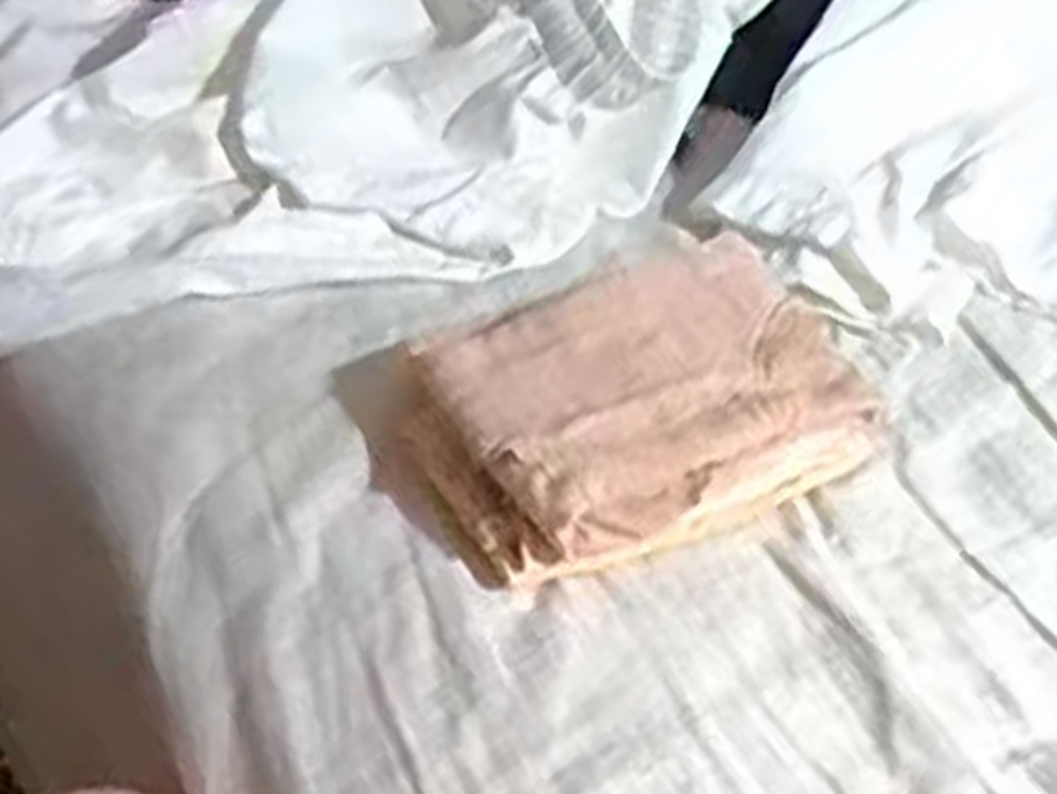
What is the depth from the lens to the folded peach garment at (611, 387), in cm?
52.3
